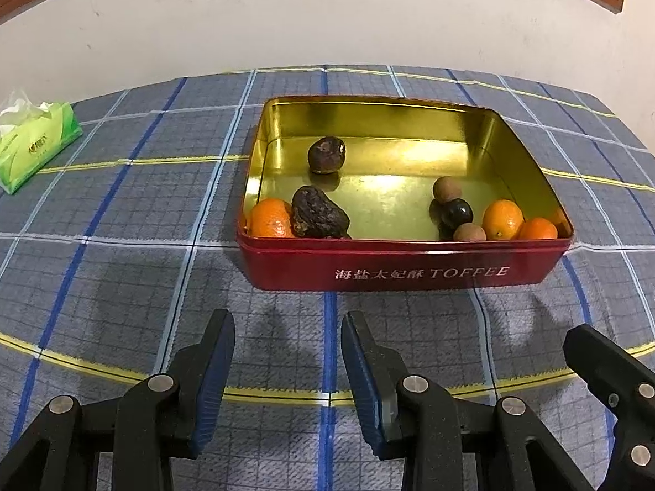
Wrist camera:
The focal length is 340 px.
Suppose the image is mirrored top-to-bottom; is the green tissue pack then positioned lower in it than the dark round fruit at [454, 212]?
yes
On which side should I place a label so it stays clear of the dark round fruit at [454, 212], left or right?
left
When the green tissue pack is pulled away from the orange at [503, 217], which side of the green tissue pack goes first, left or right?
left
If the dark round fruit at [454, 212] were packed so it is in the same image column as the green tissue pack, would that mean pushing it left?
yes
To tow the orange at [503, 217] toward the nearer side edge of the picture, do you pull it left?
no
